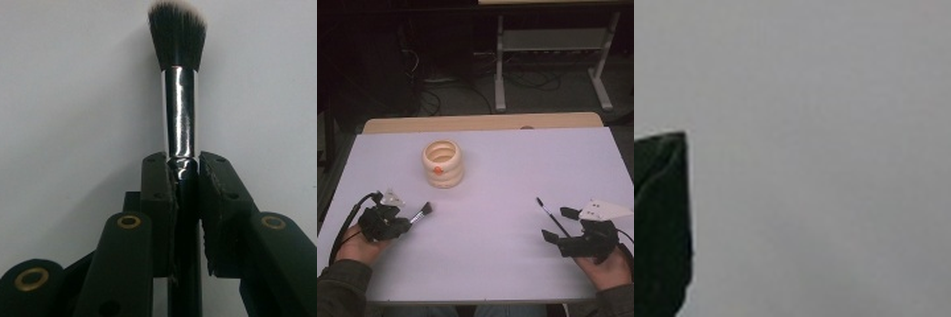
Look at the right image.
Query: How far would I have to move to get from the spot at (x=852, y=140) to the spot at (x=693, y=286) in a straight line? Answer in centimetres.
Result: ~6.3 cm
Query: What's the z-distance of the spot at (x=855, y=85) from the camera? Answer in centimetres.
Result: ~22.6 cm
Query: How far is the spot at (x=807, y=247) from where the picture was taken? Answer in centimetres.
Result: ~19.0 cm
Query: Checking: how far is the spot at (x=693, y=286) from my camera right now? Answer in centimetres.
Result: ~18.8 cm
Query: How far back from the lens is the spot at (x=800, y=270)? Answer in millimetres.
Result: ~186 mm
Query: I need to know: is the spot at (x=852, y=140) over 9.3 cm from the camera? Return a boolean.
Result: true
